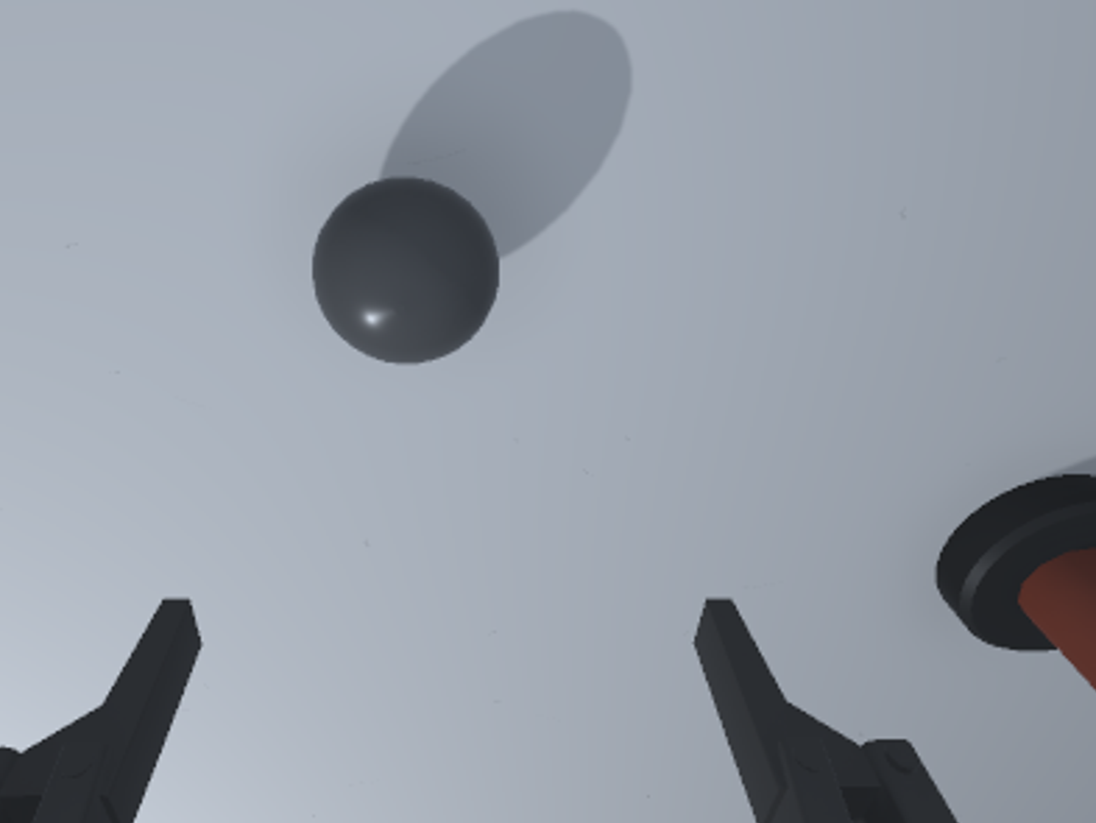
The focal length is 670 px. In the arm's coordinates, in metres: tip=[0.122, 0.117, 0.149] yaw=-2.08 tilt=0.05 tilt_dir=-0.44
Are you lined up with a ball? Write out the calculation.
Ball: at (405, 269)
Spot straight below the gripper: (455, 335)
Error right in the image: about -0.014 m
Error up in the image: about 0.047 m
Image right, in the arm's axes = (cos(yaw), sin(yaw)) = (cos(-2.08), sin(-2.08)) = (-0.487, -0.873)
Image up, in the arm's axes = (-sin(yaw), cos(yaw)) = (0.873, -0.487)
Move = error right * image right + error up * image up = -0.014 * (-0.487, -0.873) + 0.047 * (0.873, -0.487) = (0.048, -0.011) m
New position = tip + move = (0.122, 0.117) + (0.048, -0.011) = (0.170, 0.106) m
Length of the move = sqrt(0.048^2 + (-0.011)^2) = 0.049 m
Lined up (within 0.02 m)? 0.049 >= 0.02, so no
